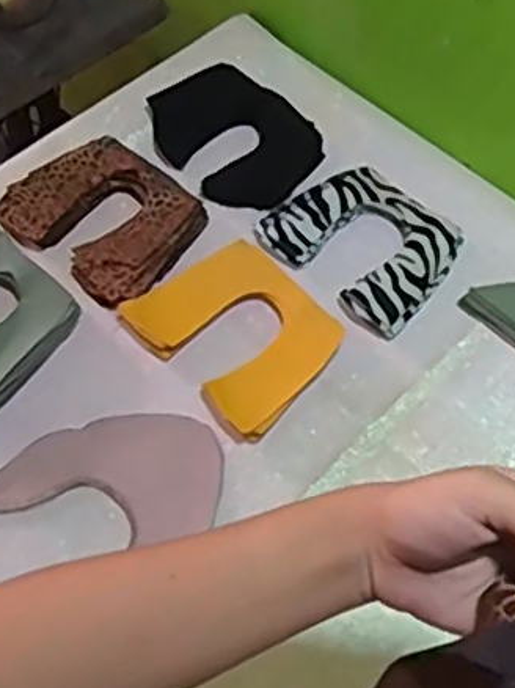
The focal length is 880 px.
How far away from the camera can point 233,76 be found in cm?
85.8

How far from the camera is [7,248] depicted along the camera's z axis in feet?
2.448

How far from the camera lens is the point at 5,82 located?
2.979 ft

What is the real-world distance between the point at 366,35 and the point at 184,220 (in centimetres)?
27.2

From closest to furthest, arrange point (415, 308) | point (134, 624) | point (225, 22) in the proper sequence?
point (134, 624) < point (415, 308) < point (225, 22)

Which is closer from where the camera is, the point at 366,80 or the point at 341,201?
the point at 341,201

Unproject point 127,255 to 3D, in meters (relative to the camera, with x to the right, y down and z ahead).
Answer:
(-0.112, -0.077, 0.758)

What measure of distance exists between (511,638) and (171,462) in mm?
402

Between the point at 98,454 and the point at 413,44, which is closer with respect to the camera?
the point at 98,454

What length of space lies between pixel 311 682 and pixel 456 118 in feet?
1.709

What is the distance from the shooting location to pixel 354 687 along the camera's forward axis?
1.910 ft

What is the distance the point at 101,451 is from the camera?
682 mm

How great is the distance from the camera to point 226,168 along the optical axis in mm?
828

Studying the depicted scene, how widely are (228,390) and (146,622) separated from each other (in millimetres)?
330

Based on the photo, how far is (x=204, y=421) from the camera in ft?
2.298

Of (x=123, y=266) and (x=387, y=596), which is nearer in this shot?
(x=387, y=596)

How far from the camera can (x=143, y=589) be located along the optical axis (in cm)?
37.4

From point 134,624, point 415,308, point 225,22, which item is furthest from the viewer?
point 225,22

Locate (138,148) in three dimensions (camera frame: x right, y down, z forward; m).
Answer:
(-0.117, -0.192, 0.863)

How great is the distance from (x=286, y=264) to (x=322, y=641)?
1.083 ft

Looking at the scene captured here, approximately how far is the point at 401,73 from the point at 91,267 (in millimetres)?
355

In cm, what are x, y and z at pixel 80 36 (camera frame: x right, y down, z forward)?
(-19.2, -33.4, 95.1)

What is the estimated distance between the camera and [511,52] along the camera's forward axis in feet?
2.427
